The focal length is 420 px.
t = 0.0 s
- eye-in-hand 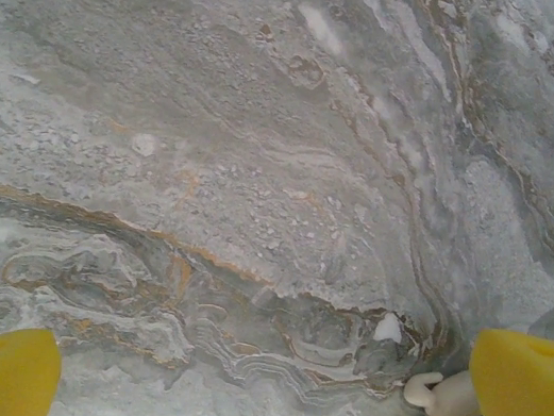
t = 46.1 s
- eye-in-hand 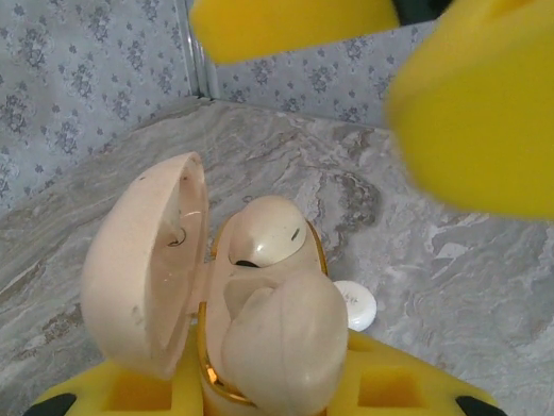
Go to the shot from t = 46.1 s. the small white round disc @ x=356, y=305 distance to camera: 35.7 centimetres.
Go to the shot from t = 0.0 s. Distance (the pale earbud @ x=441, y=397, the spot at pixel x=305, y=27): 23.4 centimetres.
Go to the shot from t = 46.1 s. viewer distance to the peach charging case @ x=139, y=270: 6.0 centimetres.
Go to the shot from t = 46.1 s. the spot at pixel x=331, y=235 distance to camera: 45.6 centimetres.
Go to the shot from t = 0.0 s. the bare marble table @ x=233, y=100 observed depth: 20.5 centimetres.
